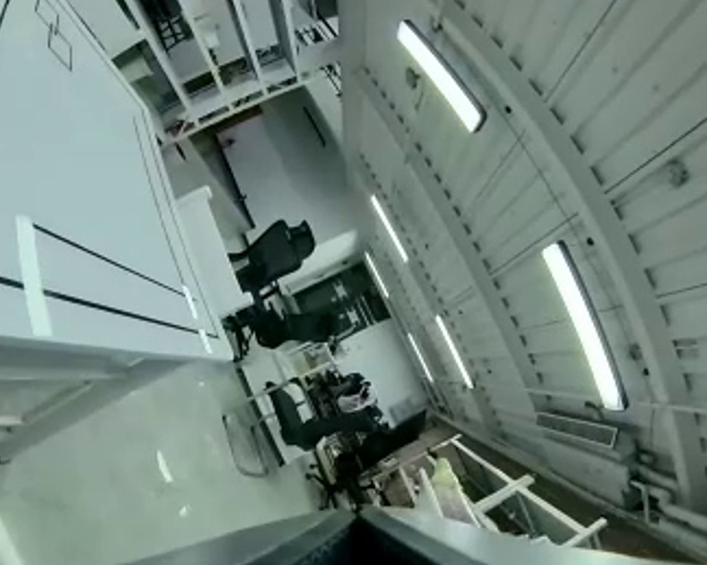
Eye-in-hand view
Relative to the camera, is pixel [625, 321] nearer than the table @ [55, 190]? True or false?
false
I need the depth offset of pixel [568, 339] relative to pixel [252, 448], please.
Roughly 0.49 metres farther from the camera.
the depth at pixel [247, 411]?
About 2.58 metres from the camera.
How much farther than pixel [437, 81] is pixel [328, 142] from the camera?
Pixel [328, 142] sits 2.26 metres further back.
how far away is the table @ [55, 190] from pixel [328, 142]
~4.80 metres
